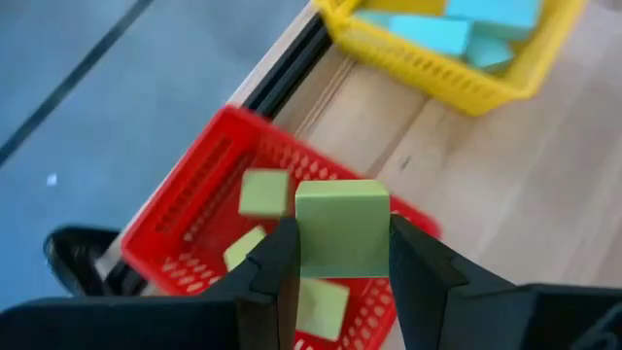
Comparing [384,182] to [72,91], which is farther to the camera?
[72,91]

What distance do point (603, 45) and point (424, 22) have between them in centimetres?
14.1

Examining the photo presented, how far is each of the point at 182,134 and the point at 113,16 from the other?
789 millimetres

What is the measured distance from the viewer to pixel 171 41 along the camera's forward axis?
4.606 ft

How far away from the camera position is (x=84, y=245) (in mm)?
227

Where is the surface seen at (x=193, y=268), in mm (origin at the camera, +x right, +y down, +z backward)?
(-82, 63, -216)

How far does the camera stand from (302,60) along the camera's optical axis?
25.2 cm

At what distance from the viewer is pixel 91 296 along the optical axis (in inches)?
7.99

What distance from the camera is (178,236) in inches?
8.65

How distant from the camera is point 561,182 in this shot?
21.7 centimetres

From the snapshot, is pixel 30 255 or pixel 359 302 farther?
pixel 30 255

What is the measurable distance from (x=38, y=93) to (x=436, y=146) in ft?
6.09

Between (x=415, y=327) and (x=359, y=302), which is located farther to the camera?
(x=359, y=302)

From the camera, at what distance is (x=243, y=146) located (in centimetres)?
23.0

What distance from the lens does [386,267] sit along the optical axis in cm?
9.8

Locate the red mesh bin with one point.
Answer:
[185,219]

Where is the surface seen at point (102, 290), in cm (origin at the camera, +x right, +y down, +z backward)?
(-14.4, 7.7, -21.3)

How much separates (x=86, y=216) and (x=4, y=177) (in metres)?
0.48

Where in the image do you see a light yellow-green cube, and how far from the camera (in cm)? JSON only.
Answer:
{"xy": [342, 227], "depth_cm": 9.8}
